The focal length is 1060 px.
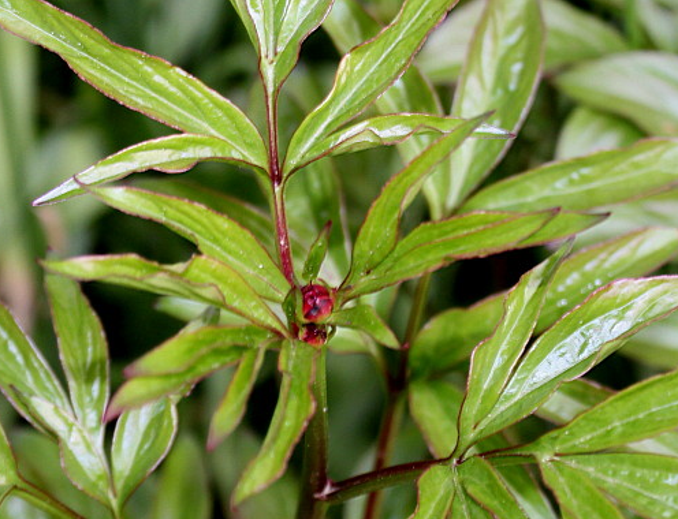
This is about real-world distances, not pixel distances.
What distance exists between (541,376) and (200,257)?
12 centimetres

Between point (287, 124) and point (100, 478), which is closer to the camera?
point (100, 478)

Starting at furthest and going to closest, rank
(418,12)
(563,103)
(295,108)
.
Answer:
(563,103), (295,108), (418,12)

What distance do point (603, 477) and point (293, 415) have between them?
4.7 inches

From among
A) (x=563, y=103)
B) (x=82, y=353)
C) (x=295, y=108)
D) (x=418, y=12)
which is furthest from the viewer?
(x=563, y=103)

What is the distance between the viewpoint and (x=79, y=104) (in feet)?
4.13

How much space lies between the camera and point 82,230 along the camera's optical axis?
107cm

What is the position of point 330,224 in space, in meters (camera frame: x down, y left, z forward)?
(-0.01, 0.00, 0.39)

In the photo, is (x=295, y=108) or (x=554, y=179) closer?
(x=554, y=179)

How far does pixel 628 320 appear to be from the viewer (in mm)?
360

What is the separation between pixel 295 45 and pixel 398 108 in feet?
0.35

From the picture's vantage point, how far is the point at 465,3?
0.74 m

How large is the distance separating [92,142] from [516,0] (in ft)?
2.33

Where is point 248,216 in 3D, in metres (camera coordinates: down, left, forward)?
(-0.02, 0.04, 0.49)

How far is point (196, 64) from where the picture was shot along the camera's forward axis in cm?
129

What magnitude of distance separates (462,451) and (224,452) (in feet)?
1.88

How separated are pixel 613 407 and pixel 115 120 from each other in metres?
0.91

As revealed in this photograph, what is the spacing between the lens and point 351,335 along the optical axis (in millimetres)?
451

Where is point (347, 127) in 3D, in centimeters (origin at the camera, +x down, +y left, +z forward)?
(-5, 0, 38)

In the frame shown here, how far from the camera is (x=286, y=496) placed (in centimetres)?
70

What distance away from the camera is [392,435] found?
484 millimetres

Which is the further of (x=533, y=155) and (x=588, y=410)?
(x=533, y=155)

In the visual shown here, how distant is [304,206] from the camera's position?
1.61 feet
